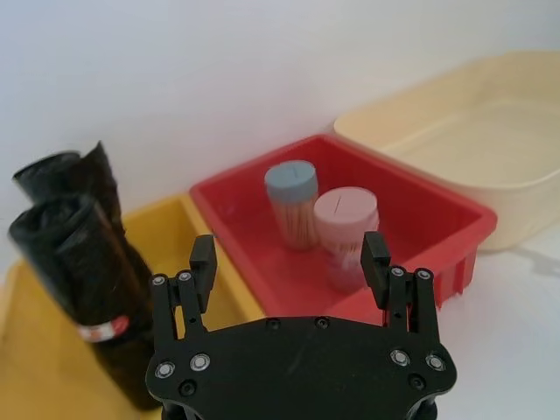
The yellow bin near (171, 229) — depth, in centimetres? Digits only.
37.6

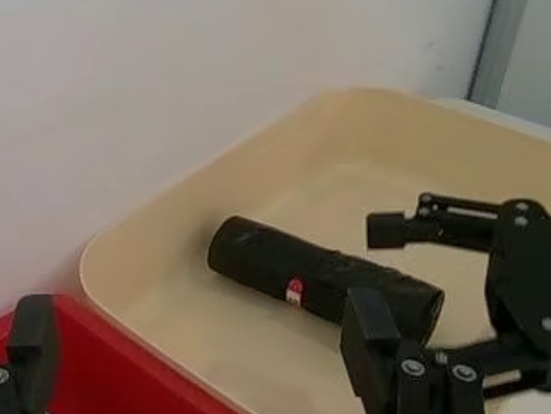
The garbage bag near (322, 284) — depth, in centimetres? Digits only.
49.9

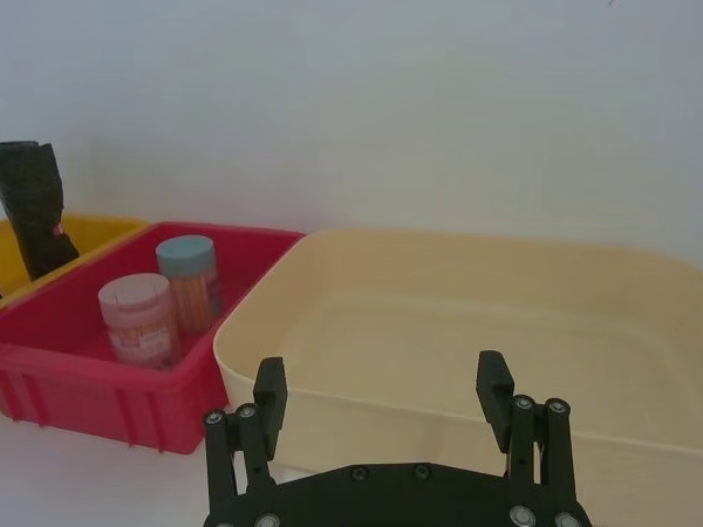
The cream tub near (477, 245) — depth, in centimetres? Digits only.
44.5

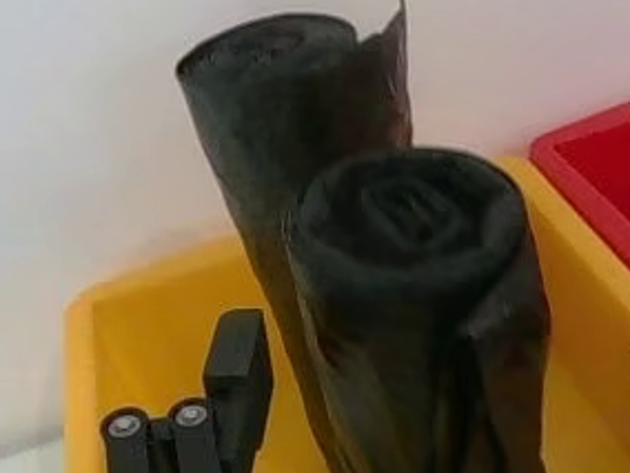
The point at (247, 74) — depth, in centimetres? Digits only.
22.2

